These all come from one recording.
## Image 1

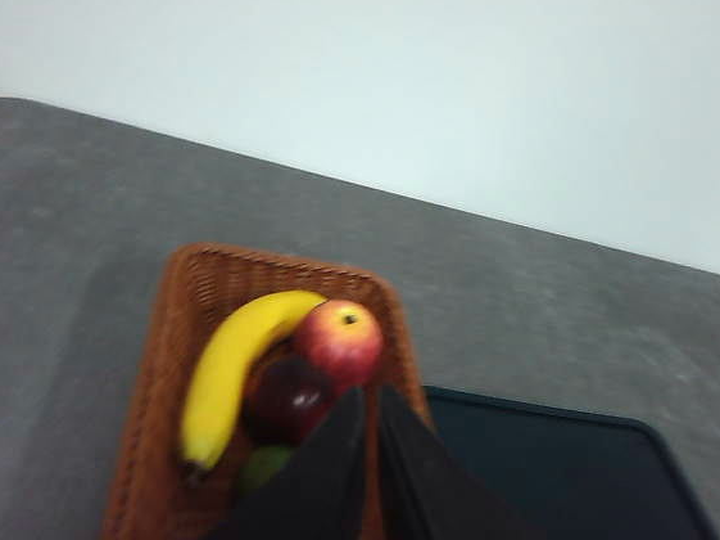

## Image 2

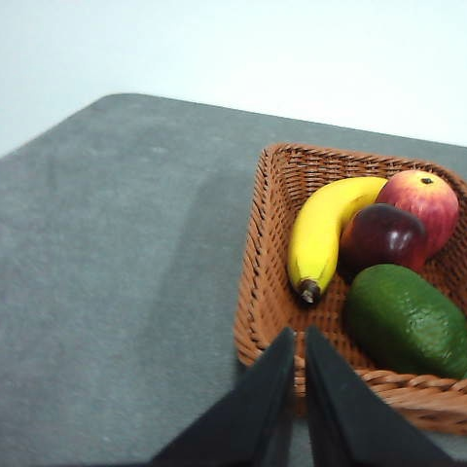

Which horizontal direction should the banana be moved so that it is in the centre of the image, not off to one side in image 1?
Right
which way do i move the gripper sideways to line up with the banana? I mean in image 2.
Right
